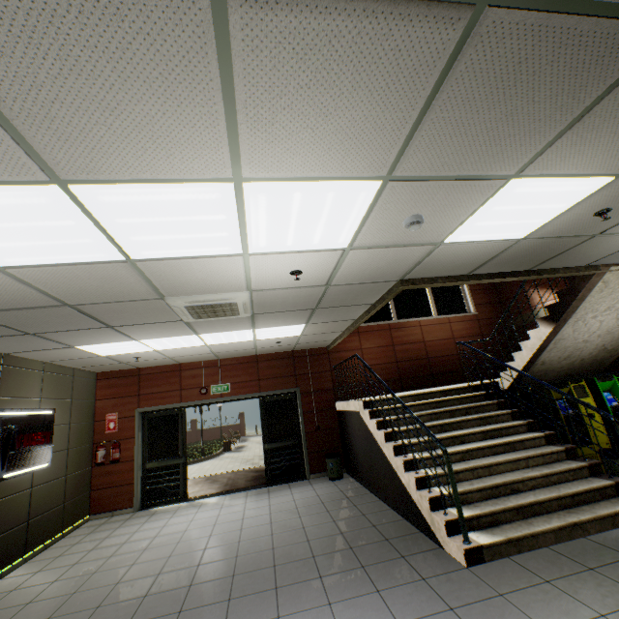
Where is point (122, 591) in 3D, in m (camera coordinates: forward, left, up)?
(3.78, 2.28, -3.44)

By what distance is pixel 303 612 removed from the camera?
9.66 ft

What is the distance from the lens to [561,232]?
3.39 m

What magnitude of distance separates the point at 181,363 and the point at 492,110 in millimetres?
8257

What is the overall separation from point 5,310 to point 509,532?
615 cm

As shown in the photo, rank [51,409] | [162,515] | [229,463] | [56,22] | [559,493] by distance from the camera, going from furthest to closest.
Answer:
1. [229,463]
2. [162,515]
3. [51,409]
4. [559,493]
5. [56,22]

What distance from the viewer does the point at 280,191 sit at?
6.87 ft

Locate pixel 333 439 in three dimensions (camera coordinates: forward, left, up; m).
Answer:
(8.20, -0.63, -3.44)

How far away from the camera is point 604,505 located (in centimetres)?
385

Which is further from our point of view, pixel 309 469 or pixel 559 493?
pixel 309 469

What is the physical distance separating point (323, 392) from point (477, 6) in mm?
8094

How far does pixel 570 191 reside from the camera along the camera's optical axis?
2.59 metres

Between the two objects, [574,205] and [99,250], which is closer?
[99,250]

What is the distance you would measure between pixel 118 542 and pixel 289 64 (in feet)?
23.9

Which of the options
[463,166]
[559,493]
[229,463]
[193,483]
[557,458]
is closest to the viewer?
[463,166]

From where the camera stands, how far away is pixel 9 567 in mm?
4738

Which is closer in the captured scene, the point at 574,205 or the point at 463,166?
the point at 463,166

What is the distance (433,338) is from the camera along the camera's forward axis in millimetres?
9484

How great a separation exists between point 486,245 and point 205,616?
191 inches

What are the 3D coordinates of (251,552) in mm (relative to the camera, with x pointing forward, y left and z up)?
(4305, 800, -3383)

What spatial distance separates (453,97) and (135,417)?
28.7ft

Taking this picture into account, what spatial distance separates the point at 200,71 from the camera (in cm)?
129

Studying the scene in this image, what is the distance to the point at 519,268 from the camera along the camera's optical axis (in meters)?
4.39
